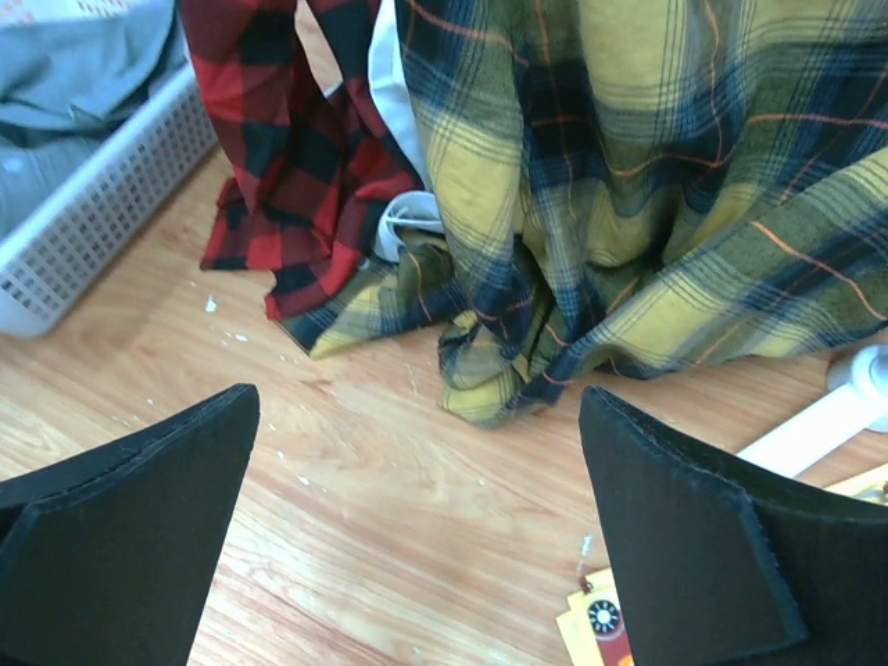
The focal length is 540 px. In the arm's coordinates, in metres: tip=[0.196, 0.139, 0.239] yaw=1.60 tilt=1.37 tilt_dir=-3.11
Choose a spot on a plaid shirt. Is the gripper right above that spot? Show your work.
Plaid shirt: pixel (661, 176)
Spot straight below the gripper: (432, 531)
Gap right in the picture ≈ 0.117 m
Gap up in the picture ≈ 0.141 m
Picture right, in the arm's axes = (cos(yaw), sin(yaw)) = (cos(1.60), sin(1.60)) = (-0.029, 1.000)
Picture up, in the arm's axes = (-sin(yaw), cos(yaw)) = (-1.000, -0.029)
Move = gap right × picture right + gap up × picture up = 0.117 × (-0.029, 1.000) + 0.141 × (-1.000, -0.029) = (-0.144, 0.113) m
Target = tip + move = (0.196, 0.139) + (-0.144, 0.113) = (0.052, 0.252) m
Distance to move = √((-0.144)² + 0.113²) = 0.183 m
Lined up (within 0.02 m)? 0.183 ≥ 0.02, so no
